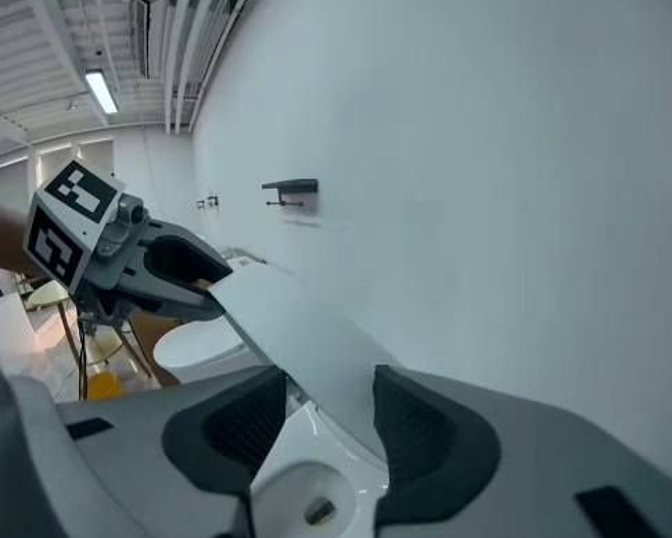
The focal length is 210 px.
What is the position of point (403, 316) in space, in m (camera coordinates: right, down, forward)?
(0.191, 0.135, 0.569)

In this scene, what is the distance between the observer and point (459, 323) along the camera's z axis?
0.447 m

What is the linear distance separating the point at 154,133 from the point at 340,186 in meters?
4.854

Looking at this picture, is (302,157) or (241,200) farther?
(241,200)

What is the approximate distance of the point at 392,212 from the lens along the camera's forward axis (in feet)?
1.732

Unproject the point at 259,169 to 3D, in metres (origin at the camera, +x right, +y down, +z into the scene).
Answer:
(-0.429, -0.560, 1.078)

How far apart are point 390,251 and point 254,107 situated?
1187 mm

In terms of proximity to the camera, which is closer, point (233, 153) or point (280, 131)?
point (280, 131)

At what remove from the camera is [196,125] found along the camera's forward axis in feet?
9.286

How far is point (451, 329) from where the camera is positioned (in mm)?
466

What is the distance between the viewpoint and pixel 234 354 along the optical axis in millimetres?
854

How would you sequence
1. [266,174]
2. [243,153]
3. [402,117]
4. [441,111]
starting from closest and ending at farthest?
[441,111], [402,117], [266,174], [243,153]

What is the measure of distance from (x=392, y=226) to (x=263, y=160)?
2.837ft

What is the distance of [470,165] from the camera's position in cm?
35.6

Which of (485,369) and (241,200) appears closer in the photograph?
(485,369)

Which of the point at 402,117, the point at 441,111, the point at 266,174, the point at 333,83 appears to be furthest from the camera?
the point at 266,174

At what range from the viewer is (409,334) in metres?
0.565

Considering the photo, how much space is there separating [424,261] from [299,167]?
61.0 centimetres

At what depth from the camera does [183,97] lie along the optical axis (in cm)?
198.9

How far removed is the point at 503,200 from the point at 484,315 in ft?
0.792

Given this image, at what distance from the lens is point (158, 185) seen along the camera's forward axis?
3.223 meters

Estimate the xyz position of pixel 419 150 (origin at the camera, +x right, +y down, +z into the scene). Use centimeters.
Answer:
(19.3, -27.3, 42.9)

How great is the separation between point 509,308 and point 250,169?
141.2cm
